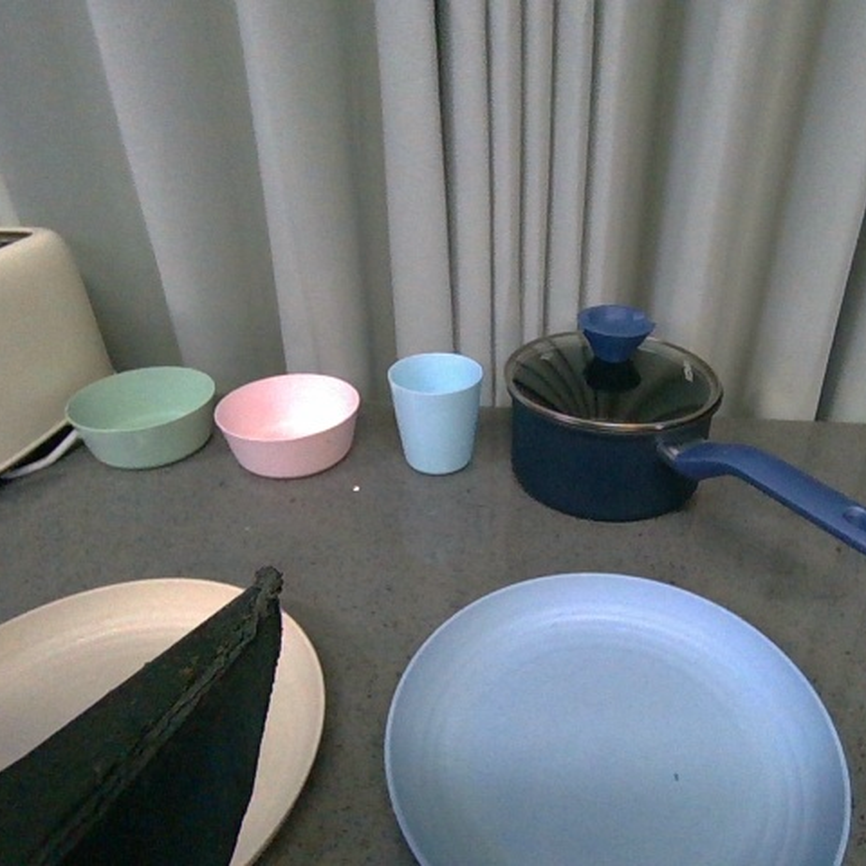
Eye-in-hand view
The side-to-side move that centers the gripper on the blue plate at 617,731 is 48 mm to the right.
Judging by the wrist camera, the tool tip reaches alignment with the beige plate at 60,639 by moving down.
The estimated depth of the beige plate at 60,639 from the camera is 416 mm.
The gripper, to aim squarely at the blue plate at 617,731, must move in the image down.
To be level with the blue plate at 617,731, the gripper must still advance 178 mm.
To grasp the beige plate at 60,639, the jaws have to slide left.
